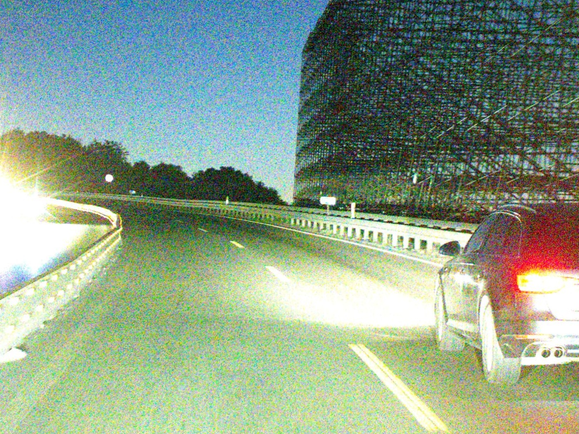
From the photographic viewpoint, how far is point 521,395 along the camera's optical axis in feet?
40.4

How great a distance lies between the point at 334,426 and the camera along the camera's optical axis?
10866mm

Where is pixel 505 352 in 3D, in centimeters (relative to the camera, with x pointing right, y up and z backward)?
(171, -106, -1323)

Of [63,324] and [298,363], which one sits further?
[63,324]

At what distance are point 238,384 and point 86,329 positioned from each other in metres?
5.50

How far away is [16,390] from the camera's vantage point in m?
12.7

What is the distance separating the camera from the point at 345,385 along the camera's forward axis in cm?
1319

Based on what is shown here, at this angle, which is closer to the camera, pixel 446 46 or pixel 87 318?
pixel 87 318

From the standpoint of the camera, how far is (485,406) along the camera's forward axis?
1198cm

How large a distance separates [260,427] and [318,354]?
4.90 m

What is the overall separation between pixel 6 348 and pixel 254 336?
12.4ft

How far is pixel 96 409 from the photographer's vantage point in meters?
11.7

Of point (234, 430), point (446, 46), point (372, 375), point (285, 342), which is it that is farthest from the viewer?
point (446, 46)

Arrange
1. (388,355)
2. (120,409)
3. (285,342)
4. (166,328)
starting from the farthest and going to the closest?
(166,328) → (285,342) → (388,355) → (120,409)

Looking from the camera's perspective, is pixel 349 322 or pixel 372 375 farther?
pixel 349 322

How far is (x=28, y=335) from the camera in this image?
16127mm

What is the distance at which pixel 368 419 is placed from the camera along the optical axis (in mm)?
11248

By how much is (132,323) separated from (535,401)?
8.06 metres

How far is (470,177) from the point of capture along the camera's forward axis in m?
63.2

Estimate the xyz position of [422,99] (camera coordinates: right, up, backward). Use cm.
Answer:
(630, 552, -7892)

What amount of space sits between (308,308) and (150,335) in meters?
4.66

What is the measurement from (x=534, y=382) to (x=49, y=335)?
7.03 meters

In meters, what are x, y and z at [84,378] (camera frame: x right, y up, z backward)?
(-1.68, -1.31, -13.67)
